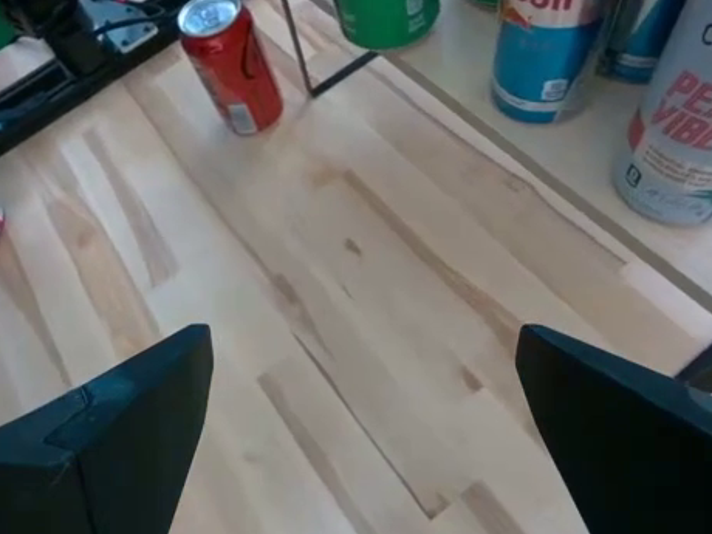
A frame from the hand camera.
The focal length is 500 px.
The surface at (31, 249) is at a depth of 48.5 cm.
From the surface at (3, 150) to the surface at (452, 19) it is 51.8 cm.
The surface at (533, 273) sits 39.6 cm from the camera.
